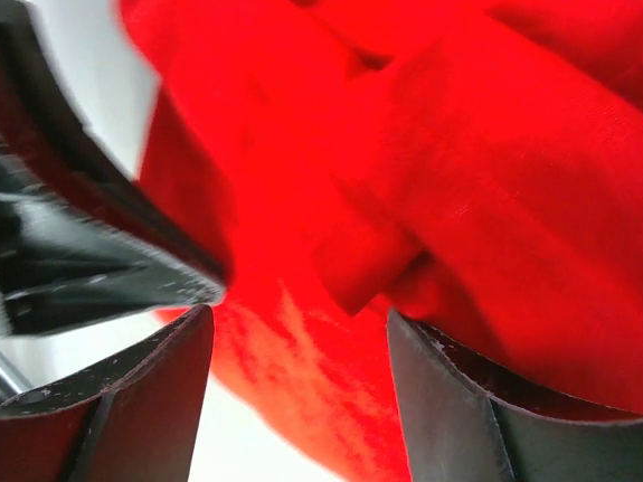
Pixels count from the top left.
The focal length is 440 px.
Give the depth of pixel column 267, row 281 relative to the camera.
about 0.179 metres
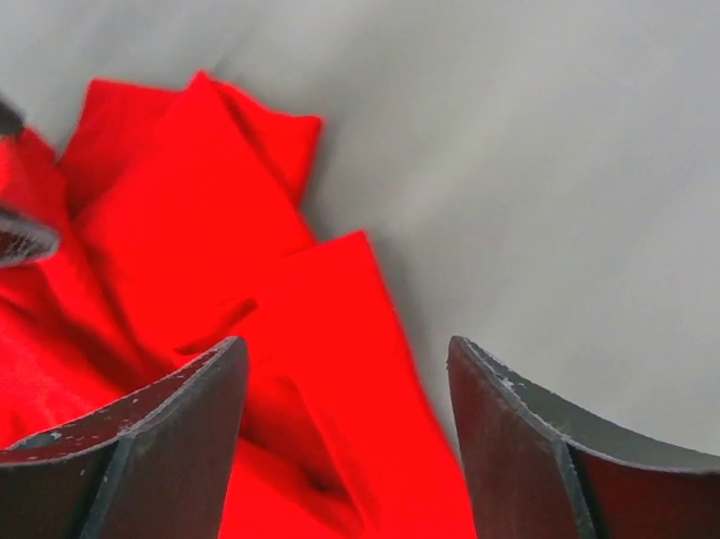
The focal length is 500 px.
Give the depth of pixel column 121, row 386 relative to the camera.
about 0.217 metres
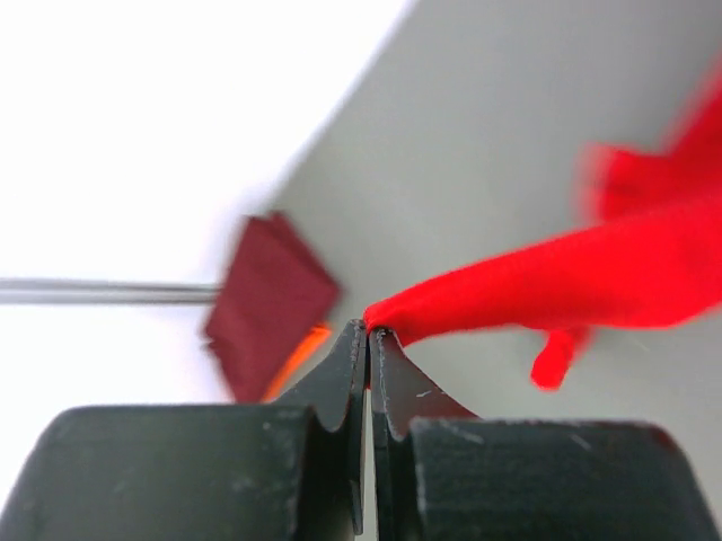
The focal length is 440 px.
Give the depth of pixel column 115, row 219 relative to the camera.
about 0.603 metres
